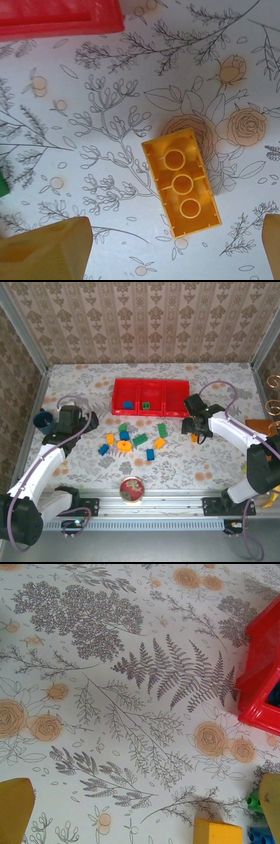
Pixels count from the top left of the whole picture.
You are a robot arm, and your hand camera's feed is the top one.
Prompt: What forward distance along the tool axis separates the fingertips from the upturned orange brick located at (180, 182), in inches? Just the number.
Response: 1.9

